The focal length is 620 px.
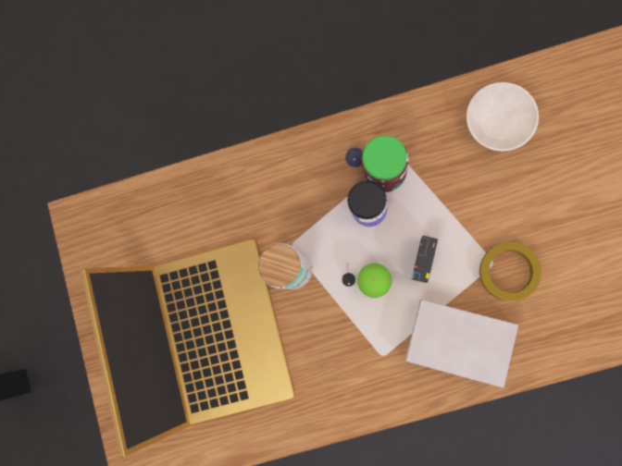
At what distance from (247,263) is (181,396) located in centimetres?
27.1

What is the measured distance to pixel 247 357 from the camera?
114.9cm

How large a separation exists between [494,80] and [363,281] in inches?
17.74

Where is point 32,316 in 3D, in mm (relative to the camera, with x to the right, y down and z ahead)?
(-928, 280, 2113)

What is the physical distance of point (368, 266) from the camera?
3.616ft

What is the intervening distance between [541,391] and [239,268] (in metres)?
1.175

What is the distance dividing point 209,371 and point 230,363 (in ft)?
0.133

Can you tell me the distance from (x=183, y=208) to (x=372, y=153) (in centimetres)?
39.4

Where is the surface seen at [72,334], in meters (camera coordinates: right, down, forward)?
(-0.788, 0.335, 2.089)

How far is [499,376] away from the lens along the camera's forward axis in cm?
105.1

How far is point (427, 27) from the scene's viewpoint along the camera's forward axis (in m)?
2.039

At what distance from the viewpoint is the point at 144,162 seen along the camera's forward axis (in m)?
2.117

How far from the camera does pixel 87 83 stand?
7.128 feet

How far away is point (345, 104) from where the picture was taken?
2049 mm

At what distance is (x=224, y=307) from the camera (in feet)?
3.816

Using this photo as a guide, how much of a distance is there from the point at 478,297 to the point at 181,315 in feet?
1.798

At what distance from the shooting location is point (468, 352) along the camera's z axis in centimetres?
106.2

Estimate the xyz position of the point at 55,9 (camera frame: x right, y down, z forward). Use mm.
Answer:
(-897, -784, 2217)
